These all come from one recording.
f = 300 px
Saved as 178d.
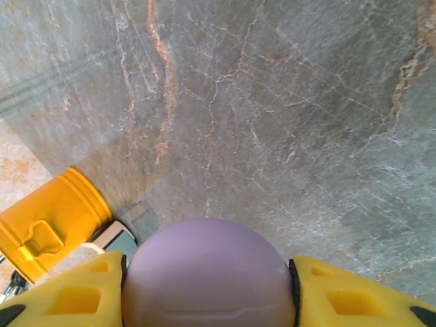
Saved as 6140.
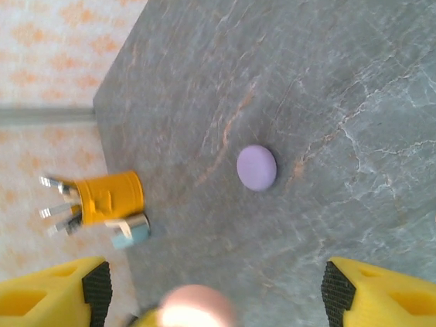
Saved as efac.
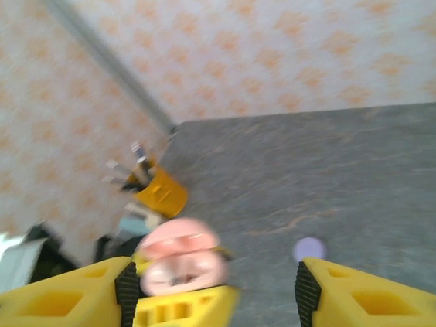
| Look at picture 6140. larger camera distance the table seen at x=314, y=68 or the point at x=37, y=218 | the point at x=37, y=218 |
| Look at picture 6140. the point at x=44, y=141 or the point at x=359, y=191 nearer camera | the point at x=359, y=191 |
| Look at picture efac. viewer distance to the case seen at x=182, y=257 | 0.186 metres |
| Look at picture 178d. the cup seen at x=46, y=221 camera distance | 0.335 metres |
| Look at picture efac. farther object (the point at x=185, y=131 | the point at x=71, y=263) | the point at x=185, y=131 |
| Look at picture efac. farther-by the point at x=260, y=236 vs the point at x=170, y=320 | 0.397 metres |
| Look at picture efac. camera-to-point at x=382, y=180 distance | 0.514 metres |
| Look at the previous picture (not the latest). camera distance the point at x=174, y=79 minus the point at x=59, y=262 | -0.236 metres |
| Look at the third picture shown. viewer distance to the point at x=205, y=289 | 0.174 metres |
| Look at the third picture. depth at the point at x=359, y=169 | 0.545 metres |
